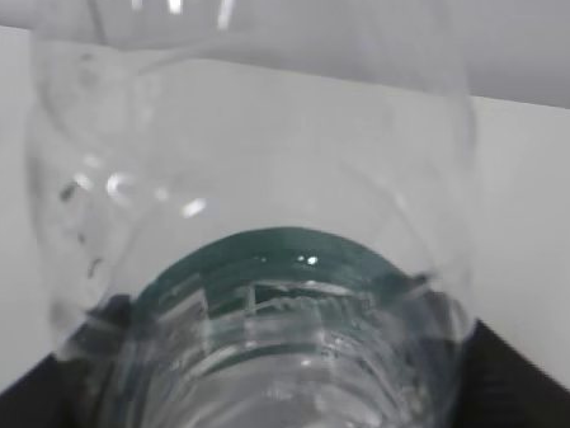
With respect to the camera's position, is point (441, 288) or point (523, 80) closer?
point (441, 288)

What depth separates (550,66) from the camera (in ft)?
1.038

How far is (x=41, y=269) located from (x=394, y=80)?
22.3 centimetres

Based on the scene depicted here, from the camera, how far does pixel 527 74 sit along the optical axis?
32.5 cm

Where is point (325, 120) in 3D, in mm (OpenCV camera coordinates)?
(23, -53, 347)

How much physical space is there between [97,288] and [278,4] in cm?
22.4

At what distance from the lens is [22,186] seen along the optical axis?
1.028 ft

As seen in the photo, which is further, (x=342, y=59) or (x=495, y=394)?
(x=342, y=59)

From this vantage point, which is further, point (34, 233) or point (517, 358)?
point (34, 233)

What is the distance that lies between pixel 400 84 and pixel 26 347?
0.815ft

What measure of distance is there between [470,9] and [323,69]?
0.102 m

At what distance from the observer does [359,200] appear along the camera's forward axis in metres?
0.285

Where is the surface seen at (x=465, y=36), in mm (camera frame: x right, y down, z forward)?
(96, -95, 331)

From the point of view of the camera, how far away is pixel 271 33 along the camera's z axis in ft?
1.312

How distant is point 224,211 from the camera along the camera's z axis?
287mm

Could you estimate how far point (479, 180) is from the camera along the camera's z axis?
0.886ft

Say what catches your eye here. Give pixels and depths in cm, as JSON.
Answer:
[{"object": "bottle", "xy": [257, 168], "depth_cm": 31.5}]

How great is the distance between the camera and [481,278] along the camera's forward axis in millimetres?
221
